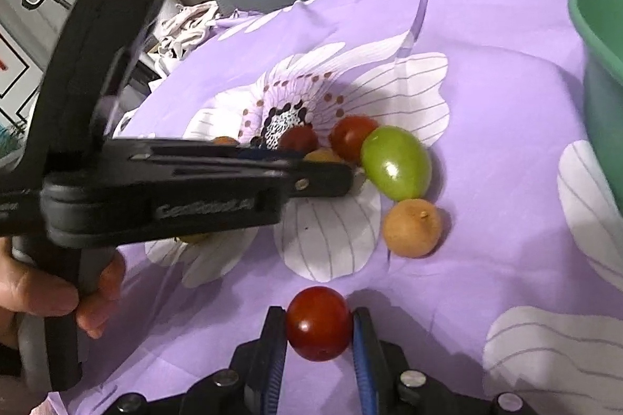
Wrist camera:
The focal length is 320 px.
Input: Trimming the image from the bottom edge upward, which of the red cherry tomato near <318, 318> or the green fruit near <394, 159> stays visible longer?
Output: the green fruit
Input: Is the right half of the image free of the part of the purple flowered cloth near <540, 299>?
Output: no
